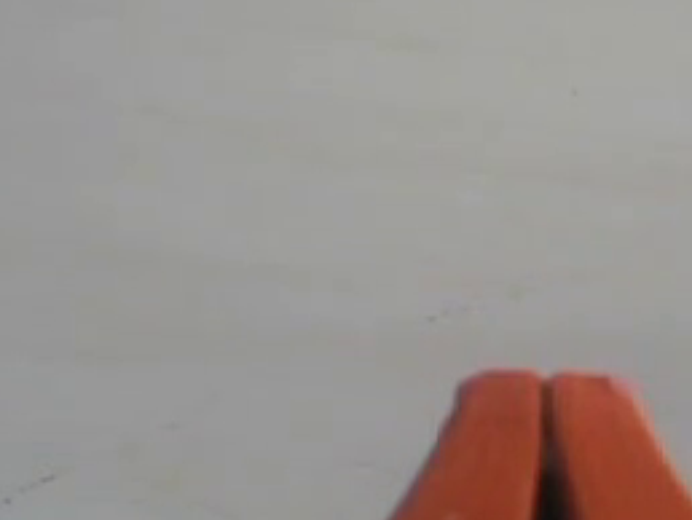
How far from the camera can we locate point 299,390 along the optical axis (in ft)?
1.16

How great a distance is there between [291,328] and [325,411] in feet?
0.10

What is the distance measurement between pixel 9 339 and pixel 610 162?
0.627 feet

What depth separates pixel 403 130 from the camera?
1.448 feet

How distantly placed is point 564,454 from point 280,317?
0.909 feet

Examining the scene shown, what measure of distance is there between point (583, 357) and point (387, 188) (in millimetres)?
90

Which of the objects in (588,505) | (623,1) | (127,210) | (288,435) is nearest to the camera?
(588,505)

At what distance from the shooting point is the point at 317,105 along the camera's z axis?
45.1 cm

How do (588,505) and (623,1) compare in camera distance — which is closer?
(588,505)

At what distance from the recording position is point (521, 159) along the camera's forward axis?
43.0 centimetres

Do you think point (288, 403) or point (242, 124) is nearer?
point (288, 403)

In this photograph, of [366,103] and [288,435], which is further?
[366,103]

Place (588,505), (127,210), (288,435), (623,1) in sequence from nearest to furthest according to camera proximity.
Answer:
(588,505) < (288,435) < (127,210) < (623,1)

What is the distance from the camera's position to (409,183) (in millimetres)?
419

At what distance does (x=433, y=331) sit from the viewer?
371mm

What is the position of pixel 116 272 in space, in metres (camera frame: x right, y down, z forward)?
(-0.063, 0.003, 0.387)

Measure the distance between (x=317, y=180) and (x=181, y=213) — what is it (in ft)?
0.14

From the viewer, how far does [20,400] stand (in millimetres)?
352

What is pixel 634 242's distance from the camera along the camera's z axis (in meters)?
0.40

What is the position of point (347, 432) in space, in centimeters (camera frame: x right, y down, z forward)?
(0.1, 4.3, 34.4)

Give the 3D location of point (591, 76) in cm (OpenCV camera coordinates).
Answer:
(8.8, -6.6, 47.0)

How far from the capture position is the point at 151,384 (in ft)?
1.17

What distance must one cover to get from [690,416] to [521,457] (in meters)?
0.26
